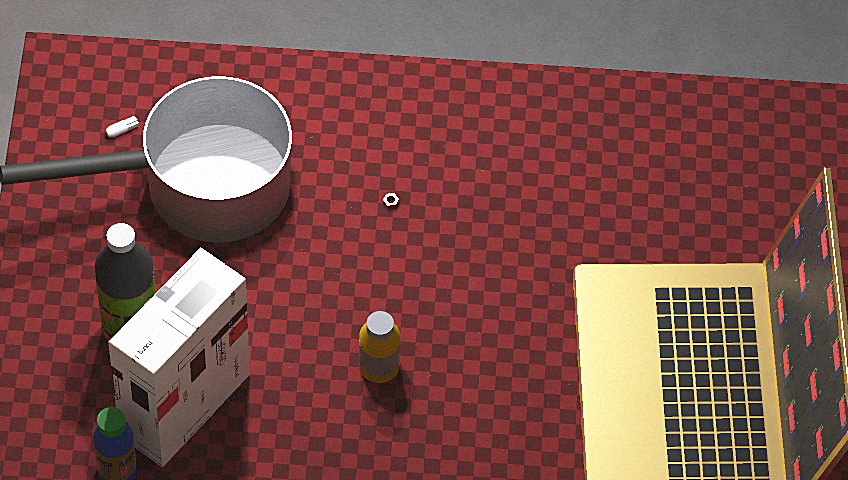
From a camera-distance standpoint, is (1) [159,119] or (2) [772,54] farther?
(2) [772,54]

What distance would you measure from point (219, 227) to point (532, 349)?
0.385m

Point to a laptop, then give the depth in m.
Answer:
(718, 361), 3.542 m

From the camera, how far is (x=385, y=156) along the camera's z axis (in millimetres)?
3695

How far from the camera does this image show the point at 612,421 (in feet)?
11.478

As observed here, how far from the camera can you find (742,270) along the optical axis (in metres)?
3.609

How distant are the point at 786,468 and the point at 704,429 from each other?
0.337ft

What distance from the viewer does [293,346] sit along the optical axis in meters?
3.554

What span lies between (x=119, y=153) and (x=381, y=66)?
1.215 ft

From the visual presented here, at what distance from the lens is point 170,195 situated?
140.57 inches

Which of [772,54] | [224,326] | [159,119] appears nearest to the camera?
[224,326]

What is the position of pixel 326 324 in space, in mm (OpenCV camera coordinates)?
(-111, 96, 3570)

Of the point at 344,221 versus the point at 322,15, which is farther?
the point at 322,15

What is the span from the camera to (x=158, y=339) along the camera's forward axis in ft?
10.870

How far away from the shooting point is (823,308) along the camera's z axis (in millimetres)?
3401

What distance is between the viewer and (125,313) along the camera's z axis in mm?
3463

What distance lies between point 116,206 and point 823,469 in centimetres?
88.5

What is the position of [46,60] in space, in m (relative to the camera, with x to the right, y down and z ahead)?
(-0.452, -0.215, 3.756)
